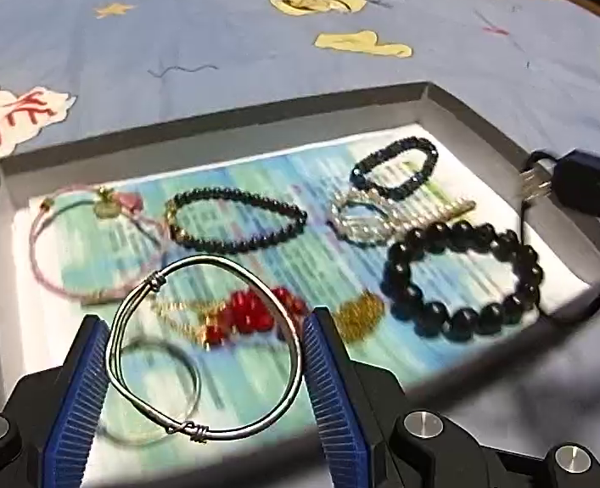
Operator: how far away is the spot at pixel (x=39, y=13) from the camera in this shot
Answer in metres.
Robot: It's roughly 0.485 metres from the lens.
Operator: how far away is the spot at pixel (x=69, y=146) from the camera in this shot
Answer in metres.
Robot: It's roughly 0.262 metres from the lens.
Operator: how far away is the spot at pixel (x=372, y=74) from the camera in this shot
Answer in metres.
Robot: It's roughly 0.437 metres from the lens.
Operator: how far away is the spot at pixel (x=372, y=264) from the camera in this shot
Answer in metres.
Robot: It's roughly 0.269 metres from the lens.
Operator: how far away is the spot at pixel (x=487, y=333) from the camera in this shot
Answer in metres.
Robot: It's roughly 0.234 metres from the lens.
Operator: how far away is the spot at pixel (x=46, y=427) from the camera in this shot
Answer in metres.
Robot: It's roughly 0.078 metres from the lens.
